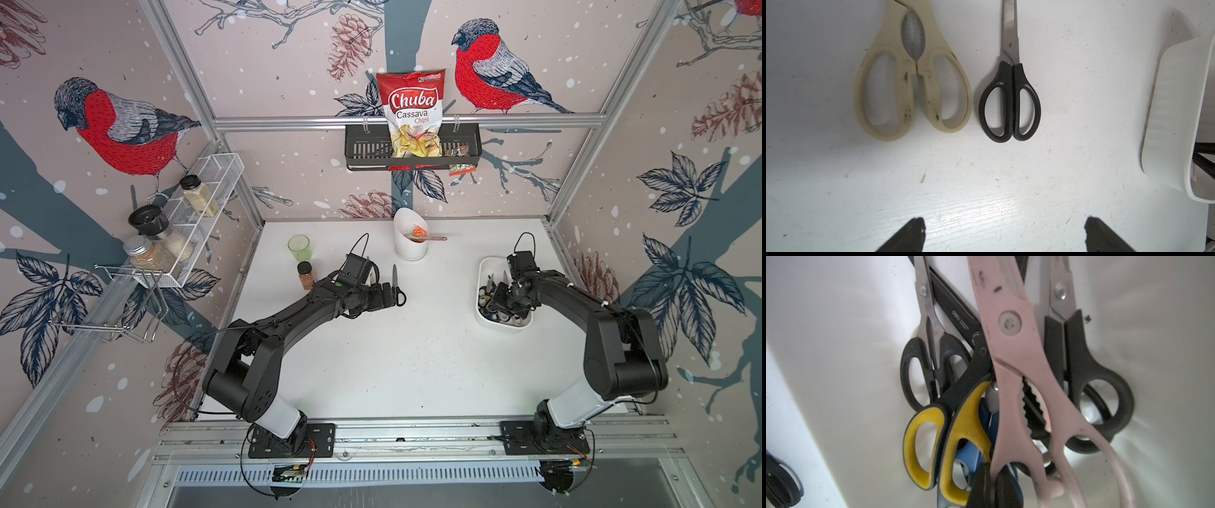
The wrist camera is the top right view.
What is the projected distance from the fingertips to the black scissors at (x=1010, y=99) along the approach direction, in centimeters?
10.2 centimeters ahead.

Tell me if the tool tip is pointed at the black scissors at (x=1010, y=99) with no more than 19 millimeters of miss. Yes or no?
no

